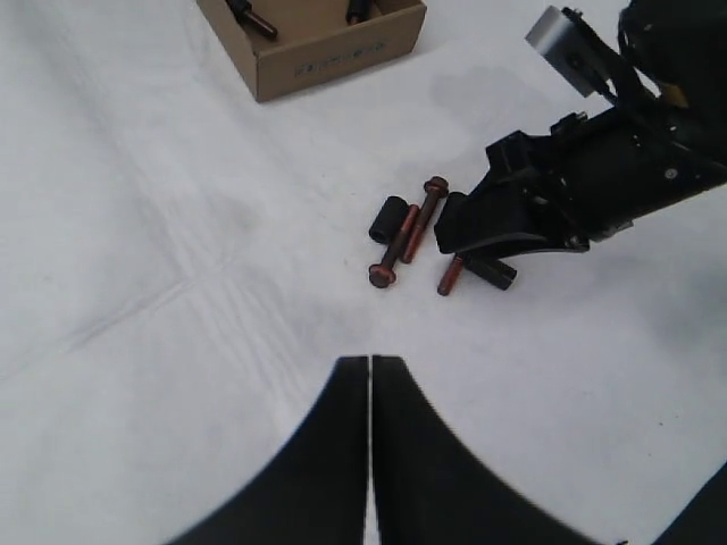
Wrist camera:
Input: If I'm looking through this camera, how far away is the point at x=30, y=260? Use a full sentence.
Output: Looking through the camera, the point at x=30, y=260 is about 14.4 inches away.
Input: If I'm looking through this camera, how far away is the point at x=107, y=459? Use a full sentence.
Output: Looking through the camera, the point at x=107, y=459 is about 12.9 inches away.
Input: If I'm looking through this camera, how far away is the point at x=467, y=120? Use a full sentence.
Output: Looking through the camera, the point at x=467, y=120 is about 18.7 inches away.
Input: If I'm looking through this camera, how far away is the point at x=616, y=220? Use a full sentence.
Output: Looking through the camera, the point at x=616, y=220 is about 11.8 inches away.
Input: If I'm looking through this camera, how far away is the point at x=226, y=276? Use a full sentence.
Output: Looking through the camera, the point at x=226, y=276 is about 15.1 inches away.
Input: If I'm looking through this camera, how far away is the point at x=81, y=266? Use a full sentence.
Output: Looking through the camera, the point at x=81, y=266 is about 14.6 inches away.
